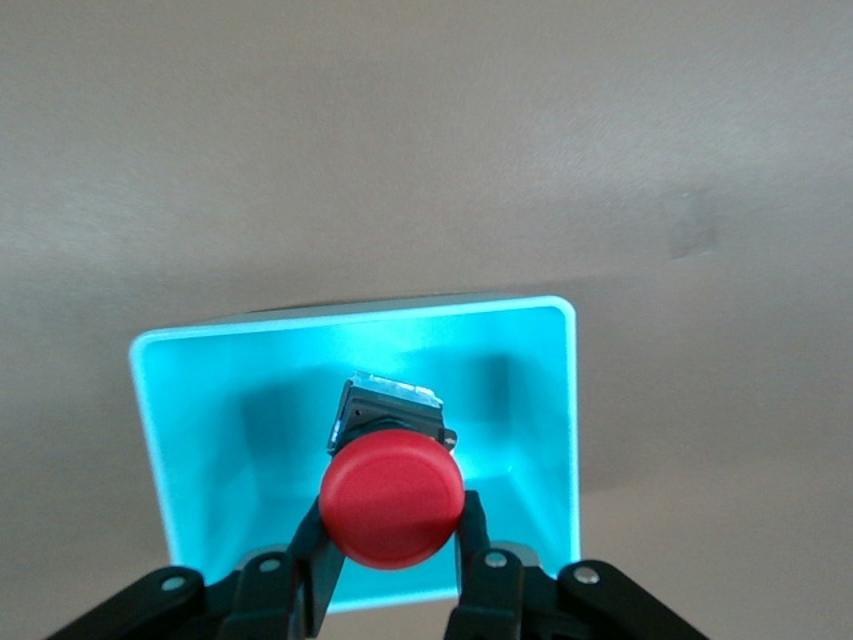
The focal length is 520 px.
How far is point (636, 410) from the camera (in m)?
0.257
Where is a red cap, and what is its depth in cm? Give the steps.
Position in the image: (392, 492)
Edges: (320, 499), (463, 499)
Size in pixels = 463 - 320 = 143 px
Actual size ≈ 3.8 cm
Depth = focal length * actual size / size in pixels = 520 * 3.8 / 143 = 13.8 cm
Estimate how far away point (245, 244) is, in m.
0.226
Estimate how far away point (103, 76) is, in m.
0.209
